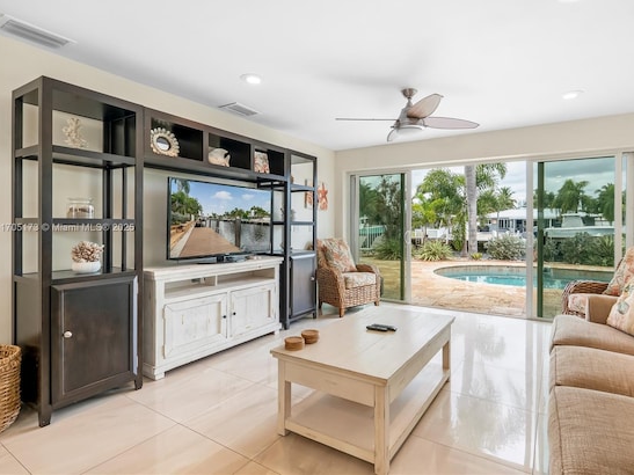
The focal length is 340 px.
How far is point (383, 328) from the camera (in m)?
2.328
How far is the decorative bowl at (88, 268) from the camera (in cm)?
228.1
